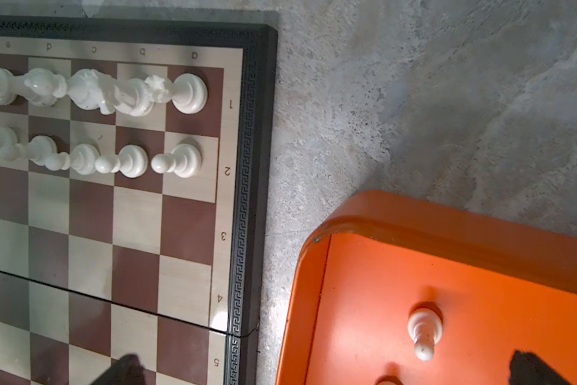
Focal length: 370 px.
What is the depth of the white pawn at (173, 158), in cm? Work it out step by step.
Actual span ≈ 2.1 cm
Opposite edges: (157, 155), (200, 163)
Span in the image = sqrt((200 - 157)^2 + (163 - 155)^2) = 44 px
Distance = focal length * actual span / span in the image = 370 * 2.1 / 44 = 17.7 cm
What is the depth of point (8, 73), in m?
0.209
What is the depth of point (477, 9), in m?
0.160
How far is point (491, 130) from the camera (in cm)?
16.2
